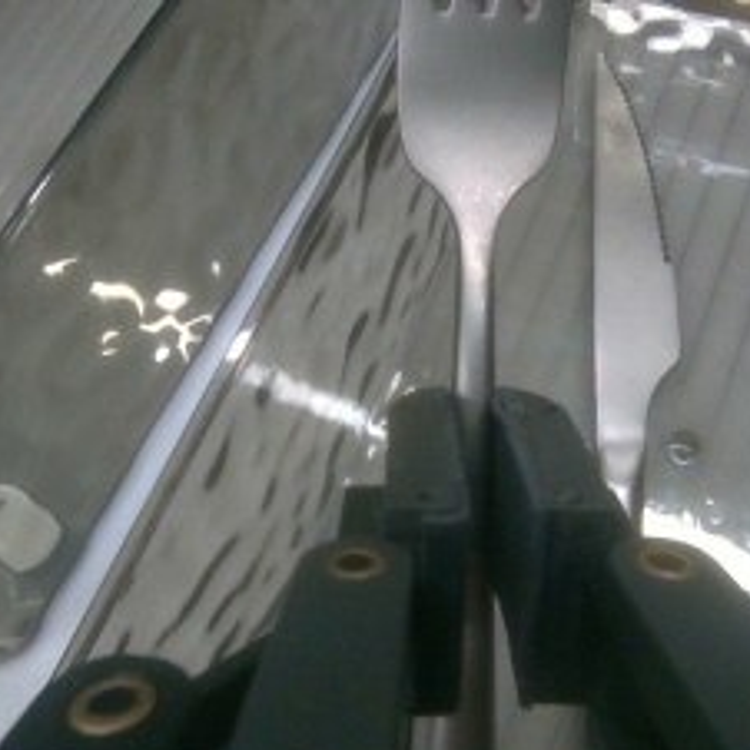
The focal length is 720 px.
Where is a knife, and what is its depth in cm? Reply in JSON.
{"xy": [635, 280], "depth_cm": 18.6}
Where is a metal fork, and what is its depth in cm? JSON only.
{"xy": [479, 44], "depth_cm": 9.1}
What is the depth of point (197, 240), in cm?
17.7
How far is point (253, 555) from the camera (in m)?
0.148
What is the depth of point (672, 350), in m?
0.178
